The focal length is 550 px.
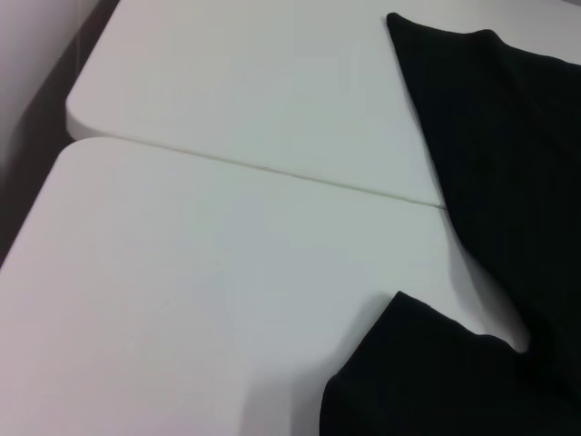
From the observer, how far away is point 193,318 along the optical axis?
0.265 meters

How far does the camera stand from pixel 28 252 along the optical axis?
267 mm

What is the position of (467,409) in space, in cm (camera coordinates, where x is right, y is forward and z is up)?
(8.9, 27.1, -9.2)

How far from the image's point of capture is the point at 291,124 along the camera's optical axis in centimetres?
40.3

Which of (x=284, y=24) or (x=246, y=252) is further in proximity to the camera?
(x=284, y=24)

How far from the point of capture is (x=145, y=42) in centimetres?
43.2

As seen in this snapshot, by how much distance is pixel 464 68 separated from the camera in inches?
21.28

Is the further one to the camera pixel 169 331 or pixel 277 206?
pixel 277 206

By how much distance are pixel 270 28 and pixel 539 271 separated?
0.312 m

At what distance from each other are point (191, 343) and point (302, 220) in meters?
0.112

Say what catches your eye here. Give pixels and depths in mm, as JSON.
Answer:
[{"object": "sleeve", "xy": [427, 381], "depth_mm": 276}, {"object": "table", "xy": [228, 272], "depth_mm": 290}]

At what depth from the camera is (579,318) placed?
13.04 inches

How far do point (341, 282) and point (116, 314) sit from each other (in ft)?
0.396

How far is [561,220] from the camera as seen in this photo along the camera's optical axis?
0.402 metres

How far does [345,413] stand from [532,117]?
37.3 cm

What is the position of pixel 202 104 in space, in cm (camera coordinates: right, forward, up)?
(-5.8, 39.2, 8.2)

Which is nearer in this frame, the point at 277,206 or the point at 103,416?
the point at 103,416

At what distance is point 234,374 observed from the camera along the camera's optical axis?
25.0cm
